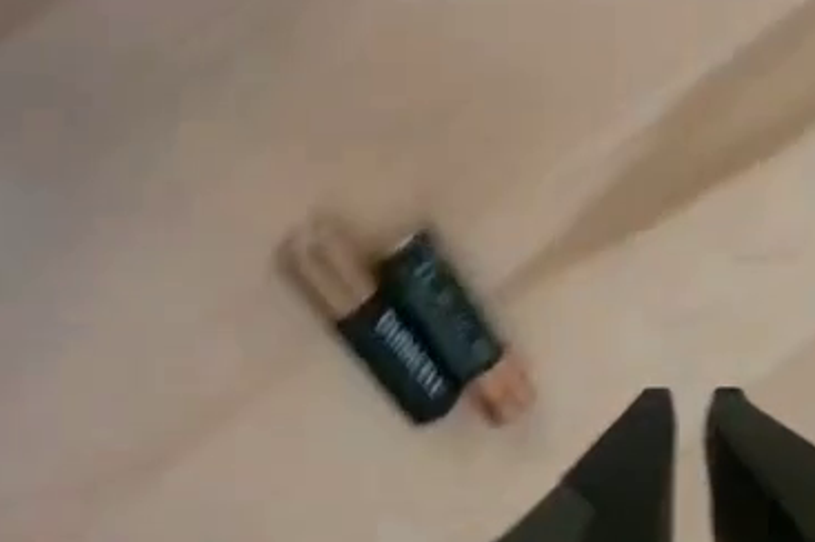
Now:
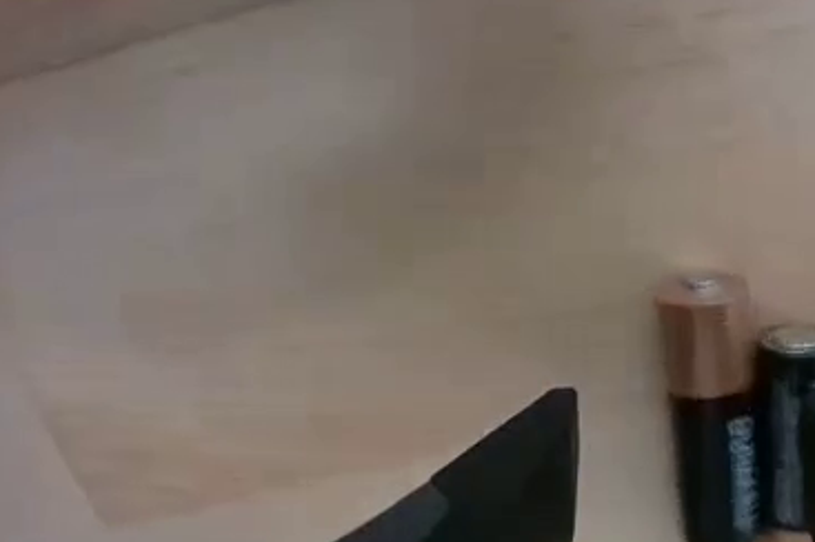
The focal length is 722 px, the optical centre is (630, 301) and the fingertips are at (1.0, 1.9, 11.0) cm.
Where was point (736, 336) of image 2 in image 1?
[343, 262]
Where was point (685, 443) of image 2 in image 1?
[360, 351]
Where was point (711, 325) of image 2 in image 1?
[320, 263]
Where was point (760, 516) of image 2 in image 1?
[446, 376]
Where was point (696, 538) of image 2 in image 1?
[408, 416]
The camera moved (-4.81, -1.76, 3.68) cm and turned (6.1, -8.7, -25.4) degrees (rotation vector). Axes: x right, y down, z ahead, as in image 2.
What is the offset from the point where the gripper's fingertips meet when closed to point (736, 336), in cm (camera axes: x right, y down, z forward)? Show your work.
In image 1: (343, 262)
Lens distortion: small
Without the rotation = (343, 262) rotated by (-6.1, 8.7, 25.4) degrees = (487, 247)
Shift in x = 487 - 736 = -249 px
Pixels from centre = 487 - 630 = -143 px
Depth = (focal length * move right - pixels from centre * move ahead) / shift = (722 * (-4.81) - (-143) * 3.68) / (-249) = (-3472.82 - (-526.24)) / (-249) = -2946.58 / (-249) = 11.8 cm
Right of the camera = (x - centre x) * depth / focal length = (736 - 630) * 11.8 / 722 = 1.7 cm
Down from the camera = (y - centre y) * depth / focal length = (336 - 301) * 11.8 / 722 = 0.6 cm
Offset = (right, down, depth) - fingertips = (1.7, 0.6, 11.8) - (1.0, 1.9, 11.0) = (0.7, -1.3, 0.8) cm
Between the fingers? maybe
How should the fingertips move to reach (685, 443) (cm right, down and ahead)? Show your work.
In image 1: (360, 351)
Lens distortion: small
Without the rotation = (360, 351) rotated by (-6.1, 8.7, 25.4) degrees = (463, 329)
Shift in x = 463 - 685 = -222 px
Pixels from centre = 463 - 630 = -167 px
Depth = (focal length * move right - pixels from centre * move ahead) / shift = (722 * (-4.81) - (-167) * 3.68) / (-222) = (-3472.82 - (-614.56)) / (-222) = -2858.26 / (-222) = 12.9 cm
Right of the camera = (x - centre x) * depth / focal length = (685 - 630) * 12.9 / 722 = 1.0 cm
Down from the camera = (y - centre y) * depth / focal length = (443 - 301) * 12.9 / 722 = 2.5 cm
Offset = (right, down, depth) - fingertips = (1.0, 2.5, 12.9) - (1.0, 1.9, 11.0) = (0.0, 0.6, 1.9) cm
Between the fingers? no
